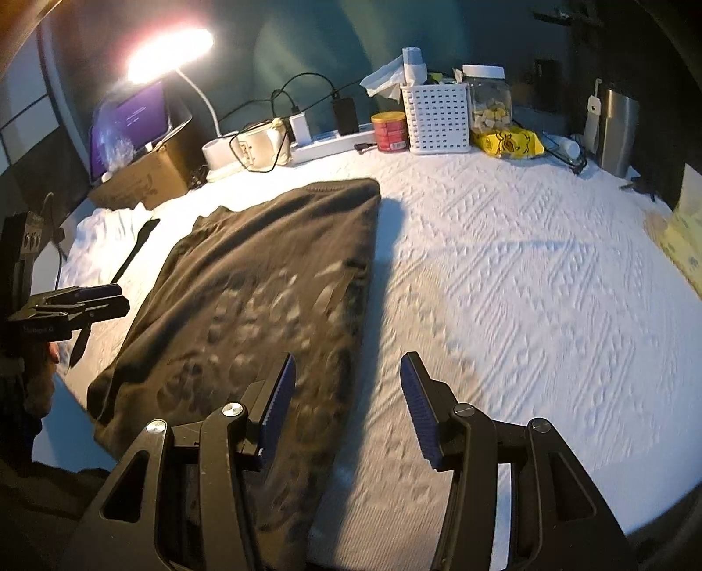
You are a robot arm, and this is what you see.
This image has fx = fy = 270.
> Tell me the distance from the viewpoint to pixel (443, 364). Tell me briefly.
About 17 cm from the camera.
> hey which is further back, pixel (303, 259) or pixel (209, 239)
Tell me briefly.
Probably pixel (209, 239).
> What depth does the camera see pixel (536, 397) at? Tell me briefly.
About 13 cm.
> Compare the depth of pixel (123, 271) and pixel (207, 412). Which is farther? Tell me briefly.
Pixel (123, 271), by depth.
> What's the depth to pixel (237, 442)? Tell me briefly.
Estimated at 6 cm.
